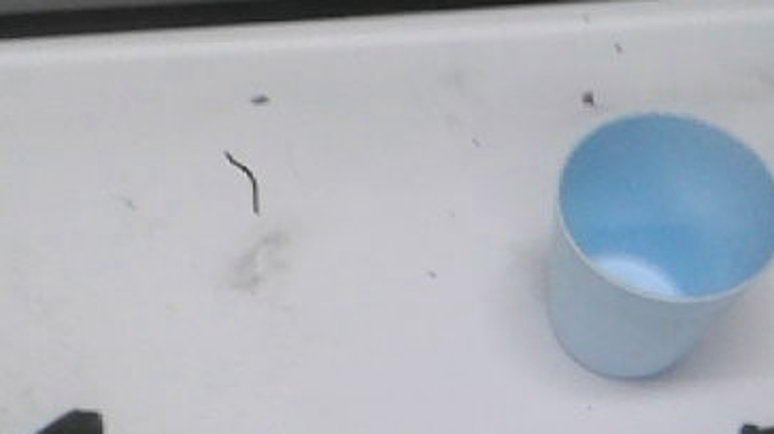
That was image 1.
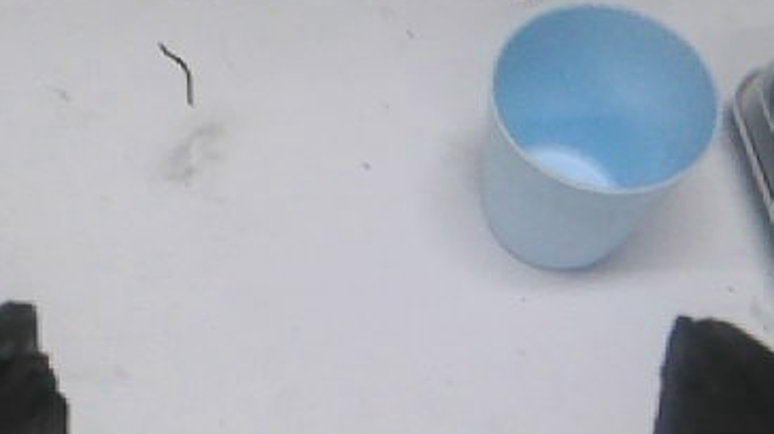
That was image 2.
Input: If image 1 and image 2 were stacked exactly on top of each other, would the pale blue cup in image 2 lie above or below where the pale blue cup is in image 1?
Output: Above.
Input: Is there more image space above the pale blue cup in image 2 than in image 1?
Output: No.
